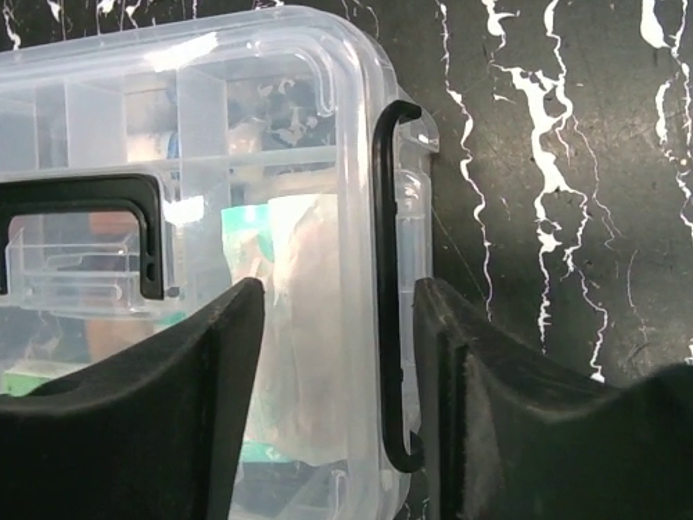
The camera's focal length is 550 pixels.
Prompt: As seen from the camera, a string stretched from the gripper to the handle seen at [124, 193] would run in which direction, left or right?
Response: Left

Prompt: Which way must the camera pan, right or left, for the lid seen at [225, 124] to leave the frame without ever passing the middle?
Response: Right

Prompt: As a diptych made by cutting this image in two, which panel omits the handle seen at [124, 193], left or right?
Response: Right

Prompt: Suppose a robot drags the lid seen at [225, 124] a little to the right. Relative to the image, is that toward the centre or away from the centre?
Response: Toward the centre

